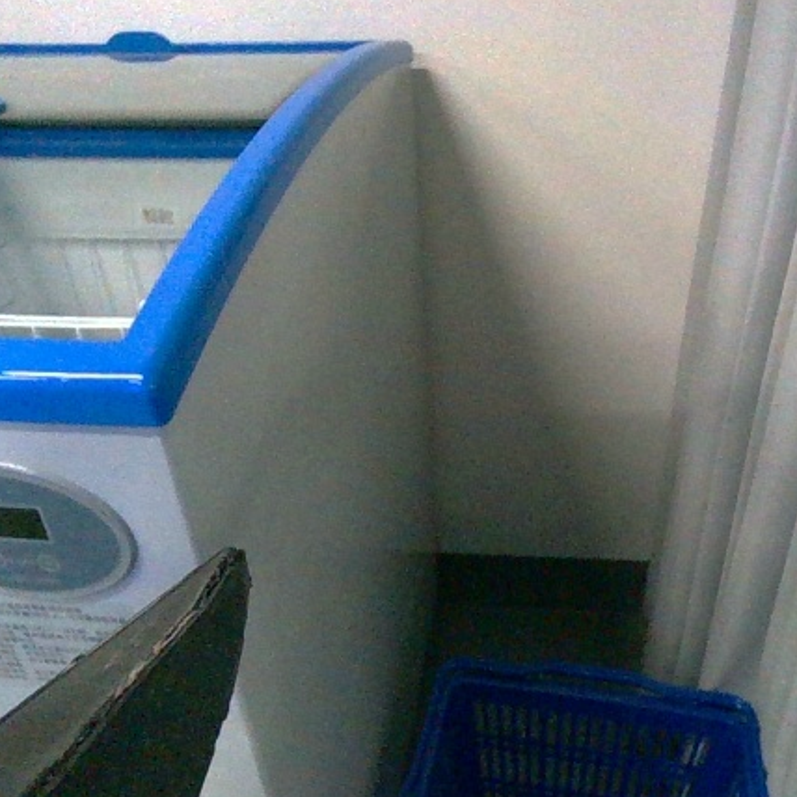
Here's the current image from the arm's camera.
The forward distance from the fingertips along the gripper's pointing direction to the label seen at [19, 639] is 0.19 m.
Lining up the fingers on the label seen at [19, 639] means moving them 0.25 m to the left and 0.22 m down.
